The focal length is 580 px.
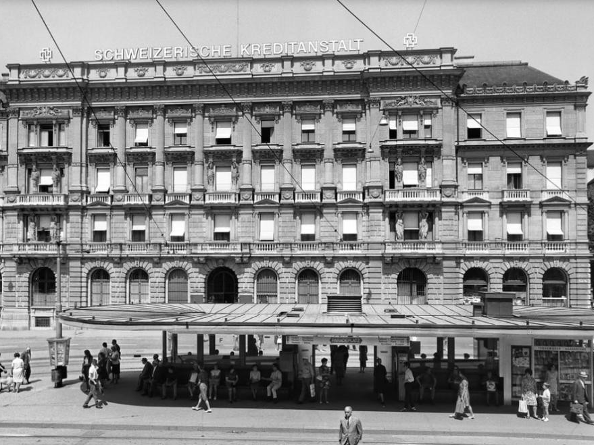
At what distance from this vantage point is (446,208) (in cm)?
4716

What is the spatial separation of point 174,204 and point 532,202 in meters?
29.5

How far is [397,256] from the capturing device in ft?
153

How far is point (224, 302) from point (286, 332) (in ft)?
88.9

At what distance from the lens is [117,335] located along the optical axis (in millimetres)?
46573

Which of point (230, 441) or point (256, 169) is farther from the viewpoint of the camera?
point (256, 169)

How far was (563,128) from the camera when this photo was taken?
48.1 meters

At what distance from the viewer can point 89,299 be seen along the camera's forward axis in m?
49.2

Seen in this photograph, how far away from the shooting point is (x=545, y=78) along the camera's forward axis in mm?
51394

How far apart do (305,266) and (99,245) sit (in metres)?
17.8

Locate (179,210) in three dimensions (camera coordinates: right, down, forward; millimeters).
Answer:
(-9981, -1032, 48562)

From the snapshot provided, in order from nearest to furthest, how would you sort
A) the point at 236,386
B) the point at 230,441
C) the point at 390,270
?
the point at 230,441, the point at 236,386, the point at 390,270

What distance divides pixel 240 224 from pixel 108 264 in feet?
39.3

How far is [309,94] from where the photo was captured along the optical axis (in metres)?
48.4

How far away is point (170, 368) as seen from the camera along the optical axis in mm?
25221

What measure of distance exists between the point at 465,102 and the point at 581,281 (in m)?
17.0

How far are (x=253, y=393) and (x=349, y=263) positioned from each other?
24.5m

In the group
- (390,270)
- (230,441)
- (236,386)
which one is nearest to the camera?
(230,441)

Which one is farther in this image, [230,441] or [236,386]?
[236,386]

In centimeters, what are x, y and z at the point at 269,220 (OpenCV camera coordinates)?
(-227, -17, 4826)

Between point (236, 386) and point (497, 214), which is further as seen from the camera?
point (497, 214)

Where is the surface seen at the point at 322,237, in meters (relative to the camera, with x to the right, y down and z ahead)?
(2.10, 1.23, 47.88)

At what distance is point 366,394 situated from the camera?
2524cm
